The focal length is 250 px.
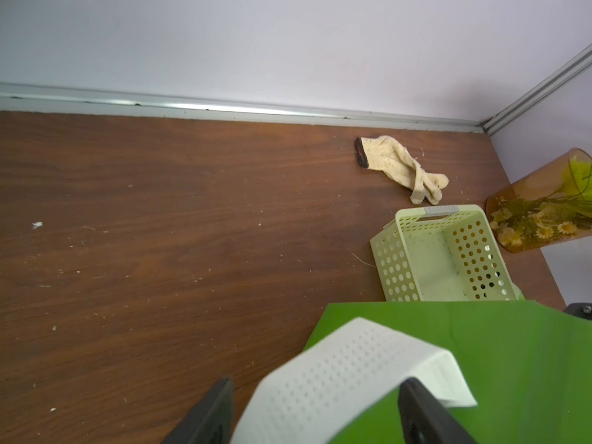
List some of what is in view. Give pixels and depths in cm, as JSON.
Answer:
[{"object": "basket", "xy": [392, 261], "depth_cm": 37.2}]

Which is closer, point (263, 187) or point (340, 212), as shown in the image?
point (263, 187)

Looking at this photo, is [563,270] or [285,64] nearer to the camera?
[285,64]

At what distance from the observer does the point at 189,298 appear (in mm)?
309

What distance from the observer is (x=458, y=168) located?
0.595 meters

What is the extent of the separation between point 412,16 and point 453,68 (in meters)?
0.175

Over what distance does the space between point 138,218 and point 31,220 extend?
97mm

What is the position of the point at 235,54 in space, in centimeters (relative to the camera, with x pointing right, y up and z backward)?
(-8.3, 21.7, -37.1)

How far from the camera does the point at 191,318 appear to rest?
302 millimetres

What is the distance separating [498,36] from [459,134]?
0.243 m

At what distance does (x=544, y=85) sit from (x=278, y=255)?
756mm

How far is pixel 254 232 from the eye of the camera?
0.367 meters

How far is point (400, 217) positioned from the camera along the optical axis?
14.45 inches

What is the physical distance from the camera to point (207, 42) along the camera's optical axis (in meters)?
0.349

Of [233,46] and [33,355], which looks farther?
[233,46]

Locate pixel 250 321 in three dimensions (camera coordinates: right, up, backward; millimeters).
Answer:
(-58, -122, -320)

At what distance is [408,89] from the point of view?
1.671 ft

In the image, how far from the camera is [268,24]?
13.55 inches
